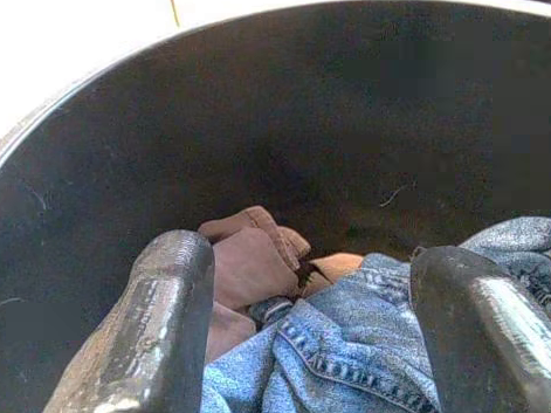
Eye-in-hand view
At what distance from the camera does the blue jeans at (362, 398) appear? About 9.3 in
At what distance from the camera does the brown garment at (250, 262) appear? About 11.4 in
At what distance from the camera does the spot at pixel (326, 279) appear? About 13.9 in
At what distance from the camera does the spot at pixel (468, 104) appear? About 10.1 in
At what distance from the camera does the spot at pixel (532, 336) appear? About 2.5 in
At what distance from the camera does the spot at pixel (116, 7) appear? About 40.8 in
